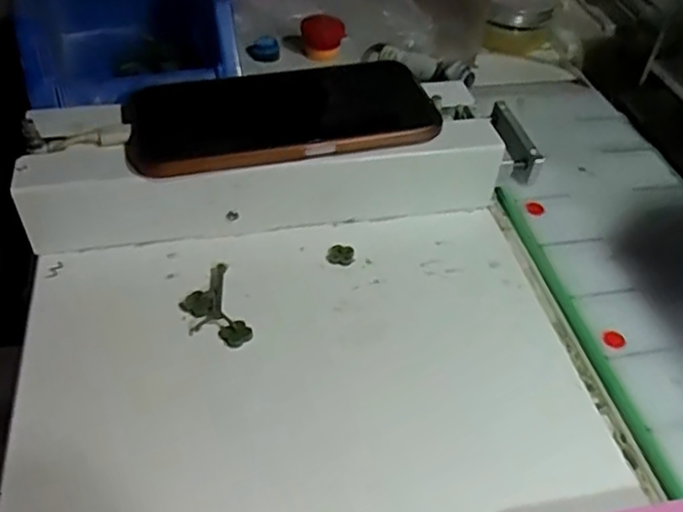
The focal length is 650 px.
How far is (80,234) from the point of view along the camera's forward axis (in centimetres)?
33.8

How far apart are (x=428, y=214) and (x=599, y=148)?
134 millimetres

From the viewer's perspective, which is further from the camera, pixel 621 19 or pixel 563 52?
pixel 621 19

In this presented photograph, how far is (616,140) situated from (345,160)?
20.6 cm

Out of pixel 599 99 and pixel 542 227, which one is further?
pixel 599 99

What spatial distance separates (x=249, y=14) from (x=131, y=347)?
0.294 metres

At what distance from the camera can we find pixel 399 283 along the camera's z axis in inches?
13.46

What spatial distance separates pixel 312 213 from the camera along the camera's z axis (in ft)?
1.183

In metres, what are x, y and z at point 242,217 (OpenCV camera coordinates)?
(-0.053, -0.021, 0.350)

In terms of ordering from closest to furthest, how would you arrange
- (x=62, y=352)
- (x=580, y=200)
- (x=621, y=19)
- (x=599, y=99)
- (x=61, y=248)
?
(x=62, y=352) → (x=61, y=248) → (x=580, y=200) → (x=599, y=99) → (x=621, y=19)

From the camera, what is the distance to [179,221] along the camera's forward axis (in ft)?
1.125

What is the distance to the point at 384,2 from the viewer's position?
47.2cm

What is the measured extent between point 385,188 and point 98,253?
15.9 cm

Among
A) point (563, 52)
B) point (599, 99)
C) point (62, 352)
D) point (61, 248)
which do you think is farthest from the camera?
point (563, 52)

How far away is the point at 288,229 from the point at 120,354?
113 mm

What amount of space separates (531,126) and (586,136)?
0.121ft

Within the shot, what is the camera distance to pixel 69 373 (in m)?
0.293

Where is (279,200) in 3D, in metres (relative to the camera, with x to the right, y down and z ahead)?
(-0.033, -0.030, 0.349)

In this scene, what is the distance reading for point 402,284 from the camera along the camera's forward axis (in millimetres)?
343

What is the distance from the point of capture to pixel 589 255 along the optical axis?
0.353 metres

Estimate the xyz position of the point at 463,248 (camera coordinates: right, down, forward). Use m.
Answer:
(0.068, -0.004, 0.364)

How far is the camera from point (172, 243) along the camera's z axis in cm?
35.1

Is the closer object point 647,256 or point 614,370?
point 614,370
